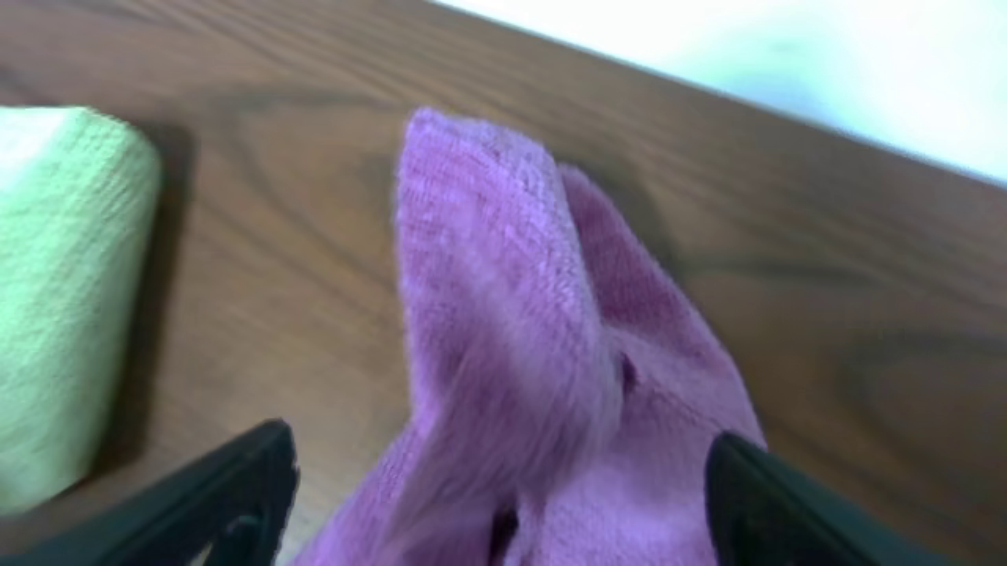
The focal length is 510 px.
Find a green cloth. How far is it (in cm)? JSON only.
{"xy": [79, 162], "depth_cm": 19.5}
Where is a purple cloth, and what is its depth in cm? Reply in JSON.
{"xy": [578, 390], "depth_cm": 13.9}
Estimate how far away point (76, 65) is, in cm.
25.3
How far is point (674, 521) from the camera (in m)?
0.16
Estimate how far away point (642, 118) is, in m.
0.23
